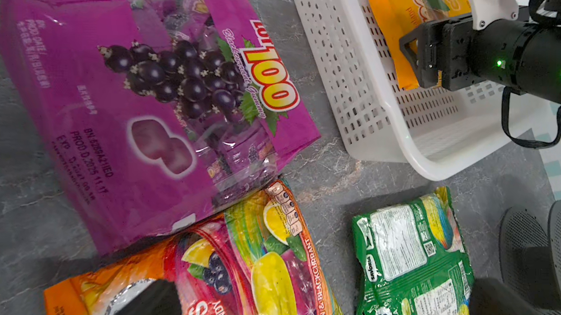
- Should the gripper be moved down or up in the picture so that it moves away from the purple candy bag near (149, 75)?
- Down.
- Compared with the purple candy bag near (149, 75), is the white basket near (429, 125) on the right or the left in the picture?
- Right.
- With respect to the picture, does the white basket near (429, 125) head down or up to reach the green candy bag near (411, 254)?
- Down.
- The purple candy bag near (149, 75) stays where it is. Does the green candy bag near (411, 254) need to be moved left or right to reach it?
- Left.
